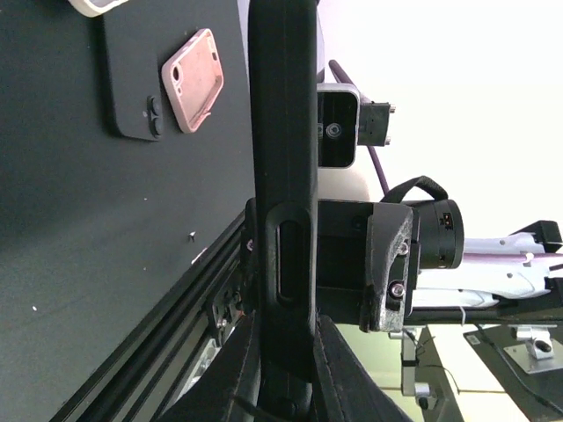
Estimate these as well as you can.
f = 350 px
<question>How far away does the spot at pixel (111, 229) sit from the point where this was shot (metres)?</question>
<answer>0.257</answer>
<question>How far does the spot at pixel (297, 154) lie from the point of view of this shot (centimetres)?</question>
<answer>6.8</answer>
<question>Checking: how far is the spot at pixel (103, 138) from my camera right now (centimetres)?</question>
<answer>25.3</answer>
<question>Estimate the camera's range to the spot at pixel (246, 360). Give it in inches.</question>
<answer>2.6</answer>
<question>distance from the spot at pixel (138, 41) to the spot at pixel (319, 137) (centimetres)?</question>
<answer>20.4</answer>
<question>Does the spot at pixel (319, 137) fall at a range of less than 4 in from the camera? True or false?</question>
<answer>false</answer>
